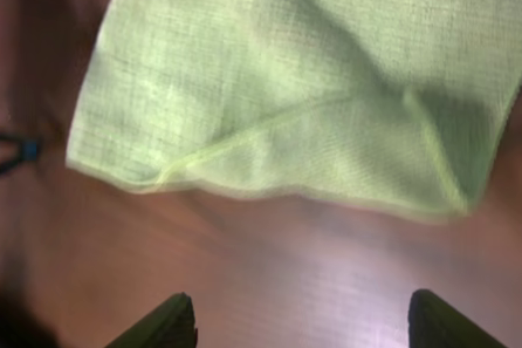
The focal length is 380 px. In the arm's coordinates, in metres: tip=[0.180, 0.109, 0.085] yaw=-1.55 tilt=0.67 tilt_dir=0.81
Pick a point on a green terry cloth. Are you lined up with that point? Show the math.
Green terry cloth: at (317, 84)
Spot straight below the gripper: (399, 260)
Offset right in the picture ≈ -0.042 m
Offset up in the picture ≈ 0.090 m
Picture right, in the arm's axes = (cos(yaw), sin(yaw)) = (cos(-1.55), sin(-1.55)) = (0.021, -1.000)
Picture up, in the arm's axes = (-sin(yaw), cos(yaw)) = (1.000, 0.021)
Move = offset right × picture right + offset up × picture up = -0.042 × (0.021, -1.000) + 0.090 × (1.000, 0.021) = (0.089, 0.044) m
Target = tip + move = (0.180, 0.109) + (0.089, 0.044) = (0.269, 0.153) m
Length of the move = √(0.089² + 0.044²) = 0.099 m
Lined up (within 0.02 m)? 0.099 ≥ 0.02, so no
